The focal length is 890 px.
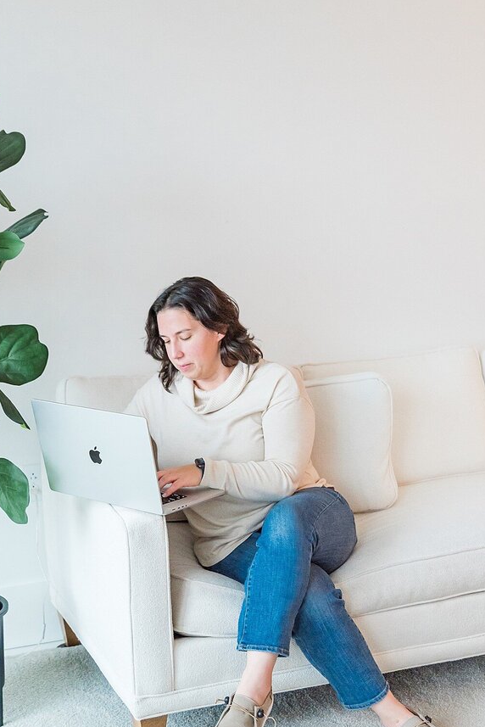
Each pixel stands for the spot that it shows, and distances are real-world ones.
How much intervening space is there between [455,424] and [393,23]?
4.40 feet

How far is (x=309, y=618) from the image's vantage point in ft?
6.23

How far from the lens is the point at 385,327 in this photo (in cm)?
300

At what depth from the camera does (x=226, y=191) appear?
2757 mm

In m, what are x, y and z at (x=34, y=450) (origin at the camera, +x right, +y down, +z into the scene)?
(-0.60, 0.25, 2.56)

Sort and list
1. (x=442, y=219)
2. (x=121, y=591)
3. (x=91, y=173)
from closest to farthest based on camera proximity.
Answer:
(x=121, y=591) < (x=91, y=173) < (x=442, y=219)

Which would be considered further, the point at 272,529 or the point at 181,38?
the point at 181,38

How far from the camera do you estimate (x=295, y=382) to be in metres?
2.18

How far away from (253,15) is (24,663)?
79.9 inches

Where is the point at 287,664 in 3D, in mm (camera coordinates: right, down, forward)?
(100, 674, 1991)

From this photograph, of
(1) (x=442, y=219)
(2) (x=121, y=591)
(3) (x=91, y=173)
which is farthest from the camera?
(1) (x=442, y=219)

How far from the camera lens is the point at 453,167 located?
10.1ft

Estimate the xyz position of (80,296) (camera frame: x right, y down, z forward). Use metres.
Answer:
(-0.47, -0.19, 2.59)

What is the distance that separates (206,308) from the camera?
2134 millimetres

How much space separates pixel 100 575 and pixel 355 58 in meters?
1.86

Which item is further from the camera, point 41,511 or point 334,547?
point 41,511

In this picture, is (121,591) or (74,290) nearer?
(121,591)

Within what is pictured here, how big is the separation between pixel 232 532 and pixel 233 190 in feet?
3.73

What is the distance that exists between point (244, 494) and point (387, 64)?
5.43 ft

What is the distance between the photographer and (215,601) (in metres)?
1.92

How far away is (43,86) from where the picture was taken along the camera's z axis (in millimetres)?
2504

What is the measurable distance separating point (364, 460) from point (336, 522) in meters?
0.39

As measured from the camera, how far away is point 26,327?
2096 mm
